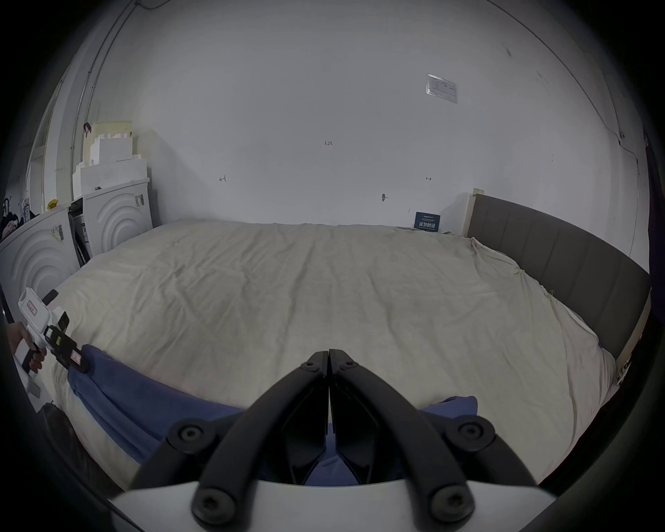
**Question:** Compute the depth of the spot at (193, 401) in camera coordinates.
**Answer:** 18.3cm, roughly.

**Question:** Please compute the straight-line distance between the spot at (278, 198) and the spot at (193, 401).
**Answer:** About 108.4cm, straight-line.

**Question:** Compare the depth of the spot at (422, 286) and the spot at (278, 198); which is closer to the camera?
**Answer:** the spot at (422, 286)

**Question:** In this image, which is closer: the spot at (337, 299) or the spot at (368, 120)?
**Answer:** Closer: the spot at (337, 299)

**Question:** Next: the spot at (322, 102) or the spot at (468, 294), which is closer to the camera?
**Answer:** the spot at (468, 294)

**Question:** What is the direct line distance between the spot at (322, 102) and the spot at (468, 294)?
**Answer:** I get 114.5cm.

